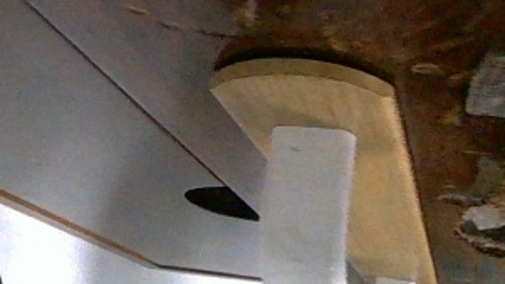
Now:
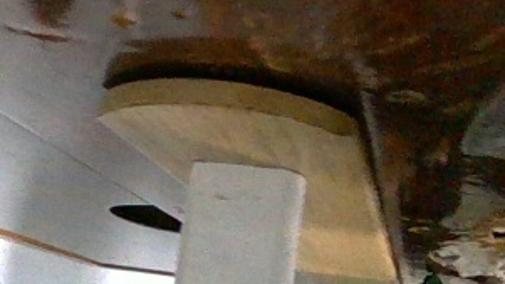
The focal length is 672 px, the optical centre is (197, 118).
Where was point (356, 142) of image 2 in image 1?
[393, 102]
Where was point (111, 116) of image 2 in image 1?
[221, 87]
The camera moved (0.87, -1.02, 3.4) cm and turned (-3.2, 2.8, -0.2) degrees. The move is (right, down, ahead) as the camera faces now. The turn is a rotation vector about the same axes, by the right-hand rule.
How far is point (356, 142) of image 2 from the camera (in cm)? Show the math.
Same point in image 1: (393, 102)
Lens distortion: small
Without the rotation = (393, 102) rotated by (3.2, -2.8, 0.2) degrees = (358, 65)
Disparity in y = 65 - 142 = -77 px
Pixels from centre = 65 - 118 = -53 px
Depth = (focal length * move down - pixels from centre * move ahead) / disparity = (672 * (-1.02) - (-53) * 3.4) / (-77) = (-685.44 - (-180.2)) / (-77) = -505.24 / (-77) = 6.6 cm
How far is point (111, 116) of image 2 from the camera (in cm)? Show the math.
Same point in image 1: (221, 87)
Lens distortion: small
Without the rotation = (221, 87) rotated by (3.2, -2.8, 0.2) degrees = (188, 49)
Disparity in x = 188 - 111 = 77 px
Pixels from centre = 188 - 197 = -9 px
Depth = (focal length * move right - pixels from centre * move ahead) / disparity = (672 * 0.87 - (-9) * 3.4) / 77 = (584.64 - (-30.6)) / 77 = 615.24 / 77 = 8.0 cm
